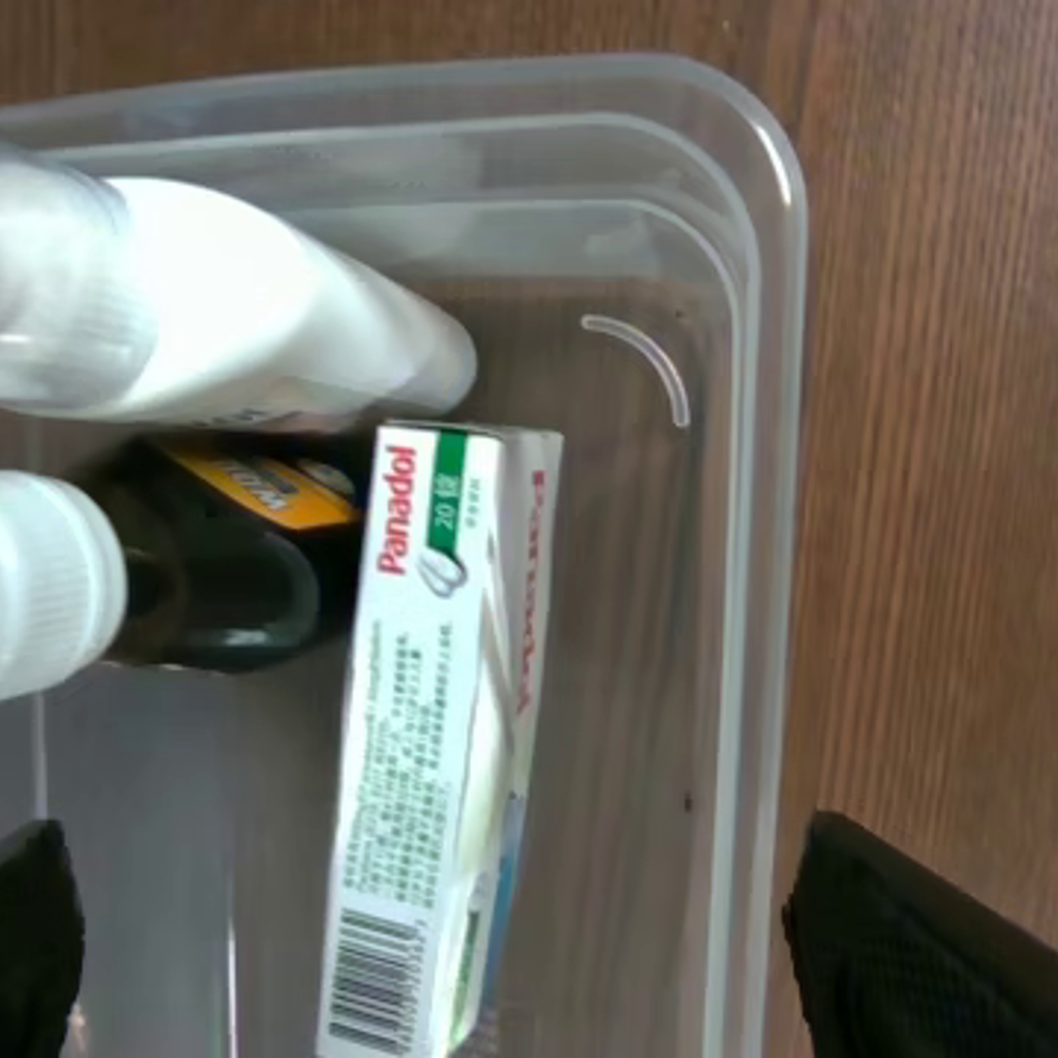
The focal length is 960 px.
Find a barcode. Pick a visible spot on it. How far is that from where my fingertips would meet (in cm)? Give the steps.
Where the fingertips would meet: at (435, 869), depth ≈ 9.5 cm
Barcode: at (377, 944), depth ≈ 17.4 cm
Ahead = object depth - fingertip depth = 17.4 - 9.5 = 7.9 cm
Right of the fingertips ≈ -1.1 cm
Down from the fingertips ≈ 4.2 cm
Total distance = √(ahead² + right² + down²) = √(7.9² + (-1.1)² + 4.2²) = 9.0 cm
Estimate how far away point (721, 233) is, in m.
0.20
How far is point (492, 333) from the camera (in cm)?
21.3
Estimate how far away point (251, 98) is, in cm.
22.4
